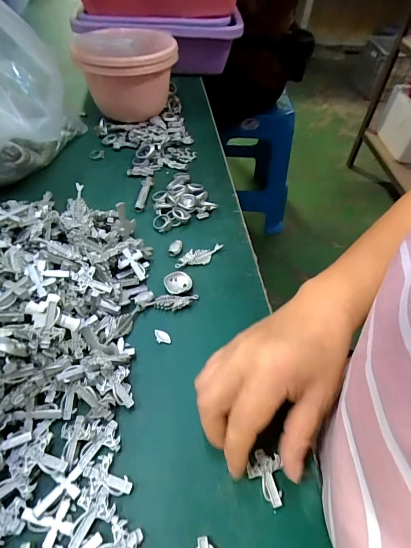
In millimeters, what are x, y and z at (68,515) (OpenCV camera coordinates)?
(-89, 156, 224)

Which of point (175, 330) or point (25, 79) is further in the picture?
point (25, 79)

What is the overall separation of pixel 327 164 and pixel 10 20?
57.94 inches

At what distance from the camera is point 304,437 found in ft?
0.74

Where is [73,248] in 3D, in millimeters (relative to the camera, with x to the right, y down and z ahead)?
(-123, -24, 321)

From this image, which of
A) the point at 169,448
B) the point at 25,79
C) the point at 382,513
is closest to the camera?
the point at 382,513

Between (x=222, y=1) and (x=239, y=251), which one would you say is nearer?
(x=239, y=251)

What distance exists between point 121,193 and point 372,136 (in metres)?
1.48

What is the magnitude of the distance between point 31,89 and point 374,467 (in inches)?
17.57

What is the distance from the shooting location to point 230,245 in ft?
1.27

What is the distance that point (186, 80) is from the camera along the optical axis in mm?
653

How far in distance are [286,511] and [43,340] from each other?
0.684ft

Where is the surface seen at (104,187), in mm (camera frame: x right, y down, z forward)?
(-134, -115, 455)

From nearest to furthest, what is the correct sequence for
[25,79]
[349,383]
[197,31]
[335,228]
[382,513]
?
[382,513], [349,383], [25,79], [197,31], [335,228]

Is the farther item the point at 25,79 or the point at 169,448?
the point at 25,79

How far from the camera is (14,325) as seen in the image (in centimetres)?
26.4

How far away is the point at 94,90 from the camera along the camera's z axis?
0.51 metres

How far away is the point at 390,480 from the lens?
166 mm

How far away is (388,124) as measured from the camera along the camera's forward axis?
1353 millimetres

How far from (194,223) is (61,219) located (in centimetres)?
14.5

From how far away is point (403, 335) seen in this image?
0.17 m

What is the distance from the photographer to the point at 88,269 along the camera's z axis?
310mm

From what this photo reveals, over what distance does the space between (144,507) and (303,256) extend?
1142 millimetres
